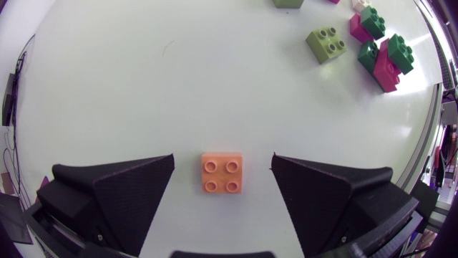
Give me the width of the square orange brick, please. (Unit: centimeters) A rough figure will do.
Side to side, the width of the square orange brick is about 3 cm.
